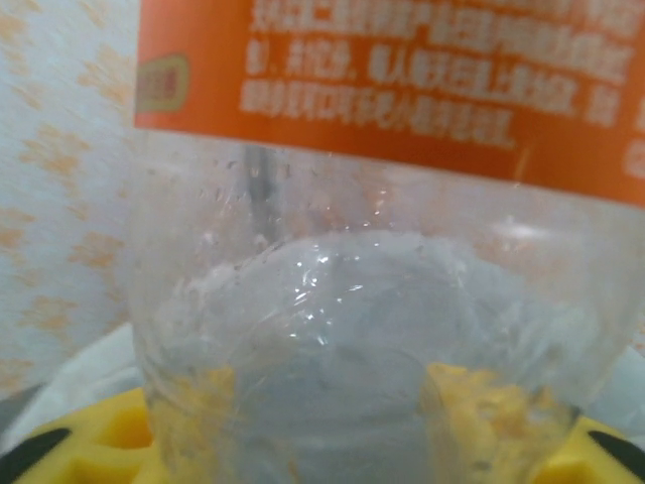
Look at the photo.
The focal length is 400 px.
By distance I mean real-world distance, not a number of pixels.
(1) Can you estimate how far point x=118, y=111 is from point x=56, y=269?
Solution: approx. 7.7 inches
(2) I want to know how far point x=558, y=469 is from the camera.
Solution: approx. 2.3 inches
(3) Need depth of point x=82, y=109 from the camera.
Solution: approx. 15.0 inches
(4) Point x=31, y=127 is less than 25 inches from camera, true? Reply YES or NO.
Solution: YES
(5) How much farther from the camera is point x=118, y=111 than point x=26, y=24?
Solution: approx. 2.7 inches
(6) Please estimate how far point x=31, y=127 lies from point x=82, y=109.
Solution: approx. 1.8 inches
